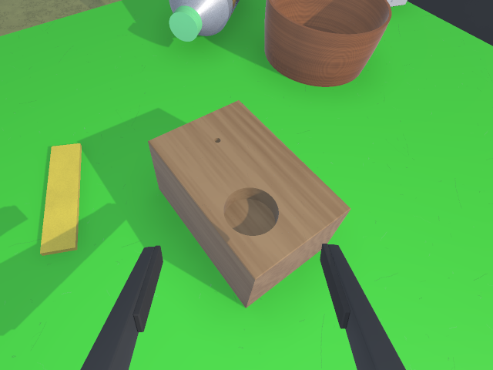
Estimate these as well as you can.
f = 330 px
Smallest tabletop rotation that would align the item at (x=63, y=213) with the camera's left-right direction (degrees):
76
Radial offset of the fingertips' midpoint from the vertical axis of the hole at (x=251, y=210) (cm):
4.1
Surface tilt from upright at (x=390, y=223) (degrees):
90
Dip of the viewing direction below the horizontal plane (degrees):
55
